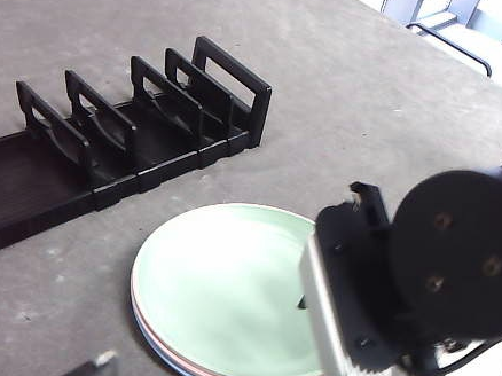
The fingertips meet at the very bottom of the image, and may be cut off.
Determine if the end effector, advanced 76 centimeters along its pointing direction, would still be short of the pale green plate at (216,284). (yes/no)
No.

right shift needed to reach the pale green plate at (216,284)? (yes/no)
No.

